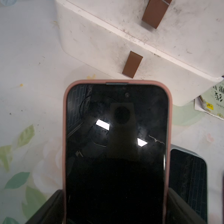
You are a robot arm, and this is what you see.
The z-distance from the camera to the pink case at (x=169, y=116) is 0.084 metres.
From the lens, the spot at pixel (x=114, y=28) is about 0.178 metres away.
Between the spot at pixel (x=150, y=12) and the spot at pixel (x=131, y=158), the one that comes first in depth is the spot at pixel (x=131, y=158).
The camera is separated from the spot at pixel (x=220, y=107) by 0.269 metres.
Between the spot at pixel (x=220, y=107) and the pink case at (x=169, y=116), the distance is 0.270 metres.
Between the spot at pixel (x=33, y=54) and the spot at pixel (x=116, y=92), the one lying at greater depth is the spot at pixel (x=33, y=54).
